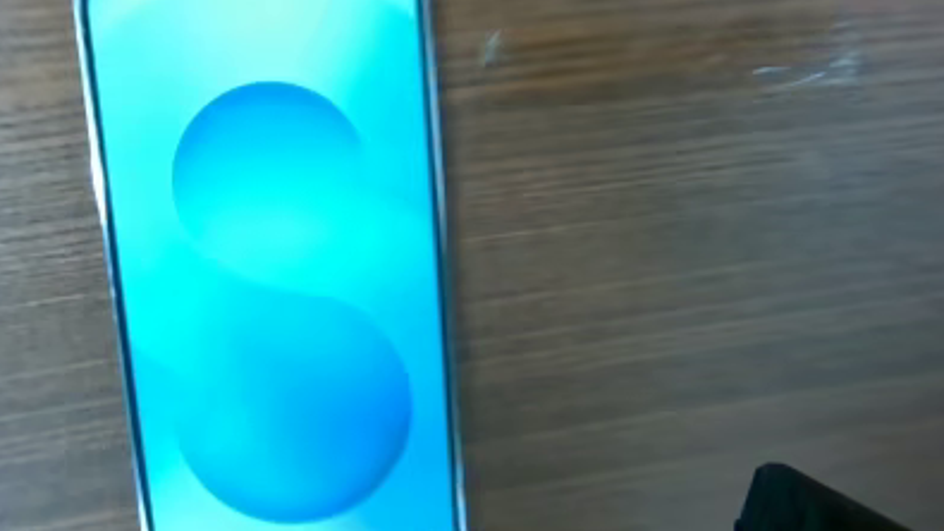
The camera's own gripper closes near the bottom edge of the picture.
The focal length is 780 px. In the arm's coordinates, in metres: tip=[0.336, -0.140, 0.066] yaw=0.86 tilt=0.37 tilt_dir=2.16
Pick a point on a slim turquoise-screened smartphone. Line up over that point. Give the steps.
Slim turquoise-screened smartphone: pixel (268, 288)
Spot straight below the gripper: (330, 352)
Error right in the image ≈ -0.013 m
Error up in the image ≈ 0.014 m
Image right, in the arm's axes = (cos(yaw), sin(yaw)) = (cos(0.86), sin(0.86)) = (0.652, 0.758)
Image up, in the arm's axes = (-sin(yaw), cos(yaw)) = (-0.758, 0.652)
Move = error right × image right + error up × image up = -0.013 × (0.652, 0.758) + 0.014 × (-0.758, 0.652) = (-0.019, -0.001) m
Goal = tip + move = (0.336, -0.140) + (-0.019, -0.001) = (0.317, -0.141) m
Length of the move = √((-0.019)² + (-0.001)²) = 0.019 m
Lined up before the move (within 0.02 m)? 0.019 < 0.02, so yes
